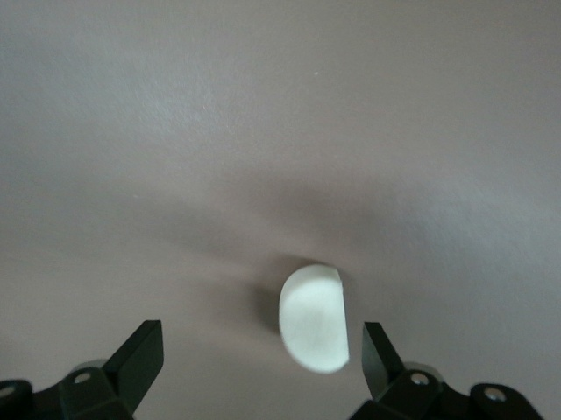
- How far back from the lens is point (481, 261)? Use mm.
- 245 millimetres
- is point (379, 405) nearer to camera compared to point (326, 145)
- yes
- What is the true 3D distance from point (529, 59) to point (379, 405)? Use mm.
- 247 millimetres
